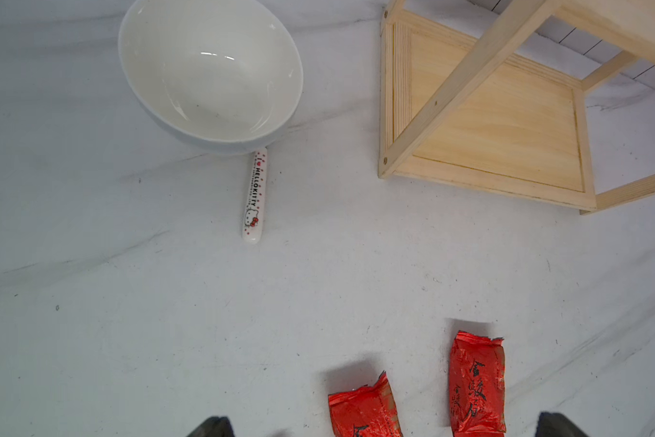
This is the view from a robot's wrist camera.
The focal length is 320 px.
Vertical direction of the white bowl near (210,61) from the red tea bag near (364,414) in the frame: up
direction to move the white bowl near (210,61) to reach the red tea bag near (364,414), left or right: right
